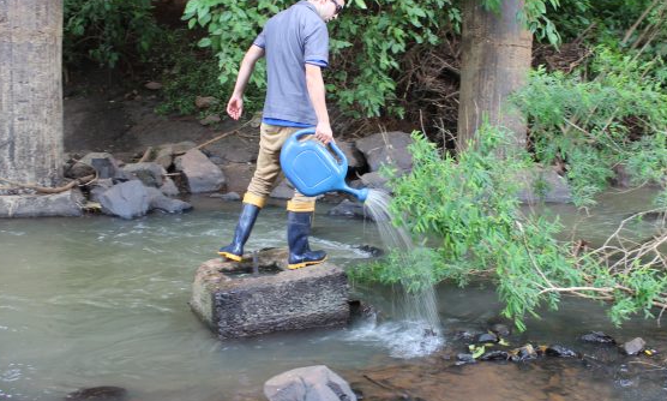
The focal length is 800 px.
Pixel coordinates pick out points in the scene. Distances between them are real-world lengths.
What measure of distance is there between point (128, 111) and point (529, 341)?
29.5 feet

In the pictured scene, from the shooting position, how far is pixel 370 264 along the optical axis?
6005 millimetres

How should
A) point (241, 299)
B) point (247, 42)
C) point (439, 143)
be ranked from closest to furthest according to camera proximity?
1. point (241, 299)
2. point (247, 42)
3. point (439, 143)

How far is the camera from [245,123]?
1140 cm

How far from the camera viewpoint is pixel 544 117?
17.5ft

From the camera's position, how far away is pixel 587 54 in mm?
10670

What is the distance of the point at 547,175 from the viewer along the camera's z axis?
8.61 m

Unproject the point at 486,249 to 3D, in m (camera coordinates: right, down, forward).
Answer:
(0.88, 0.28, 4.58)

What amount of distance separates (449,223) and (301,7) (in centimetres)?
169

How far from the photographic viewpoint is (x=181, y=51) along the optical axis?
13303mm

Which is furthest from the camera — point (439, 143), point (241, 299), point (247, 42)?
point (439, 143)

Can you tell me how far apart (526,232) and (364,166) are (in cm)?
555

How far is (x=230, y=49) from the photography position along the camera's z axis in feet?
25.0

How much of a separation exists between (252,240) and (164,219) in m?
1.41

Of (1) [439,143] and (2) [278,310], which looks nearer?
(2) [278,310]

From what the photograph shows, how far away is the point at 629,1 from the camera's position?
39.3ft

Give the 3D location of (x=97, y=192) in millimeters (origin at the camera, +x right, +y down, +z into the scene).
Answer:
(-2506, -85, 8612)

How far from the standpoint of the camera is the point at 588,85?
5.22m

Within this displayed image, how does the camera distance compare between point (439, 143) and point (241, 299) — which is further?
point (439, 143)

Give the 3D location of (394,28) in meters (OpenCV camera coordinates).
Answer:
(0.66, -1.88, 8.68)

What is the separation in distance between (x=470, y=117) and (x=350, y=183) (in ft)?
5.50

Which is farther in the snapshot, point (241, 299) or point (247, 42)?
point (247, 42)

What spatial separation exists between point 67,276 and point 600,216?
5.48 metres
